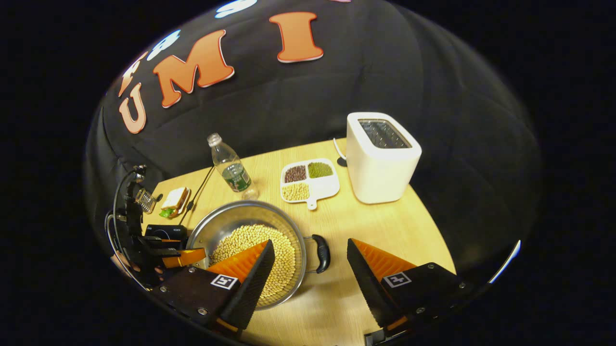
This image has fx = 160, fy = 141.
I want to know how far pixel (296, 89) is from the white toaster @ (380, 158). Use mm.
~414 mm
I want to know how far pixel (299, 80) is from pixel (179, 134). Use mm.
~516 mm
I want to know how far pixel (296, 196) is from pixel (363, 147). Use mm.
~192 mm
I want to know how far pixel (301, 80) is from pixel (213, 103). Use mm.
~317 mm
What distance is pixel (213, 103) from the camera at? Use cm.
~41.5 cm
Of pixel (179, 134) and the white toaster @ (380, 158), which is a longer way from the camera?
Pixel (179, 134)
